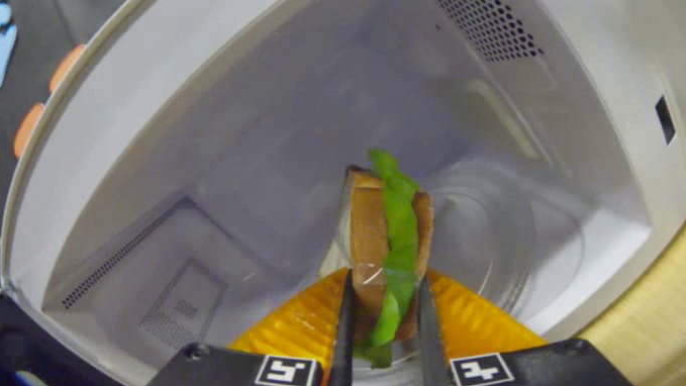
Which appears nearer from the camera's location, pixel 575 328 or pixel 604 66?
pixel 604 66

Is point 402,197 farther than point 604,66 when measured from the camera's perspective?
Yes

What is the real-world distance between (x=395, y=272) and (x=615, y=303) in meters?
0.14

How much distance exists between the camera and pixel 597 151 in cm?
10.7

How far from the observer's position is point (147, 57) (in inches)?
2.66

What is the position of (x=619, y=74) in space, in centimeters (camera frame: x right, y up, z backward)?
(9.7, 4.3, -7.4)

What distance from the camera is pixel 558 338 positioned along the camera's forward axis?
0.412 ft

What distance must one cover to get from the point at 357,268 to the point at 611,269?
0.13 metres

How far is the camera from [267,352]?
0.274ft

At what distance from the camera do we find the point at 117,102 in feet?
0.24

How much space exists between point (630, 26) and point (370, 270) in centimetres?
14.9

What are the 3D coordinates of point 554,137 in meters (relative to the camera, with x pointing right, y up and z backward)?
(0.106, 0.028, -0.136)

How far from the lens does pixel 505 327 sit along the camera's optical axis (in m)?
0.09

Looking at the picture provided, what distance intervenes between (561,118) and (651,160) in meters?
0.05

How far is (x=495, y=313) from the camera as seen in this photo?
0.327ft

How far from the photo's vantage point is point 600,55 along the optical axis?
0.07 meters

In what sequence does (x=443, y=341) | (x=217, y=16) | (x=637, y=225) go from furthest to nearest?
(x=637, y=225) > (x=443, y=341) > (x=217, y=16)

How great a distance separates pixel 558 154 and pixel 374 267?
118mm

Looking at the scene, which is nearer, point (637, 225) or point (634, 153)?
point (634, 153)

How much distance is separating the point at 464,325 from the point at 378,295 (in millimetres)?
39

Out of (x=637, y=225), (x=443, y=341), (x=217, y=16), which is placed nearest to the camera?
(x=217, y=16)

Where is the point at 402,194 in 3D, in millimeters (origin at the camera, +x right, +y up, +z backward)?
(25, -1, -137)

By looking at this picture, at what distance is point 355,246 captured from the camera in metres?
0.13
